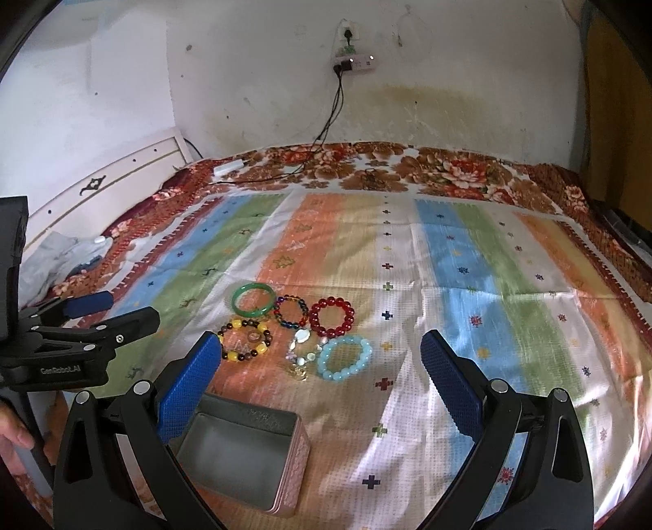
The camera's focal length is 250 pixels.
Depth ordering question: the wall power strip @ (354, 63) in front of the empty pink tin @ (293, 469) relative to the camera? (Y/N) N
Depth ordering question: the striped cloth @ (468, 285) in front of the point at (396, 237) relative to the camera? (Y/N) Y
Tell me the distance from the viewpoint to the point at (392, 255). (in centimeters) That's 46.3 cm.
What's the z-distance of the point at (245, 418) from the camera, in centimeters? Somewhere near 20.6 cm.
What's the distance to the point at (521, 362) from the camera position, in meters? Close to 0.244 m.
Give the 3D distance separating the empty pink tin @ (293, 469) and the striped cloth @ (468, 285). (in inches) Straight line: 14.6 in.
